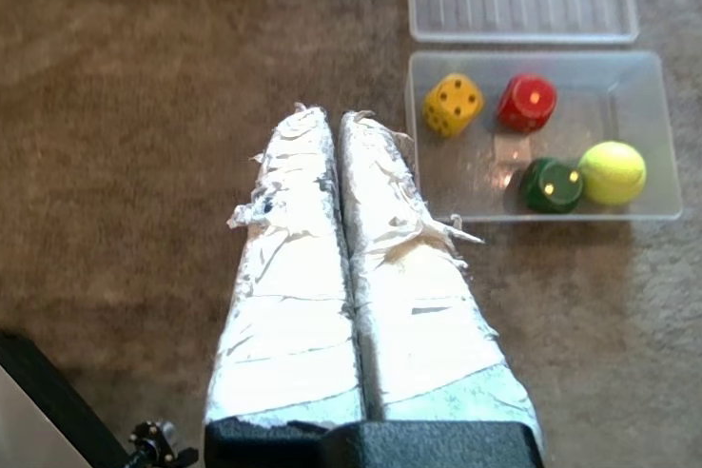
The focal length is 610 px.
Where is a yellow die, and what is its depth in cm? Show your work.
Position in the image: (453, 105)
Opposite edges: (428, 127), (473, 82)
Size in the image = √((473 - 428)² + (127 - 82)²) = 64 px
True size ≈ 6.8 cm
Depth = focal length × true size / size in the image = 610 × 6.8 / 64 = 64.8 cm
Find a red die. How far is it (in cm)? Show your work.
Position in the image: (525, 102)
Opposite edges: (516, 132), (539, 76)
Size in the image = √((539 - 516)² + (132 - 76)²) = 61 px
True size ≈ 6.7 cm
Depth = focal length × true size / size in the image = 610 × 6.7 / 61 = 67.0 cm
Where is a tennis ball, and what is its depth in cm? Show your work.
Position in the image: (612, 171)
Opposite edges: (607, 141), (620, 205)
Size in the image = √((620 - 607)² + (205 - 141)²) = 65 px
True size ≈ 7.0 cm
Depth = focal length × true size / size in the image = 610 × 7.0 / 65 = 65.7 cm
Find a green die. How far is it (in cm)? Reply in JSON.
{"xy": [552, 185], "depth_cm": 64.3}
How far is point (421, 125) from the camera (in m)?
0.71
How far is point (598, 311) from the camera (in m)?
0.67
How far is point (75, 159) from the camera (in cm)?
71.2
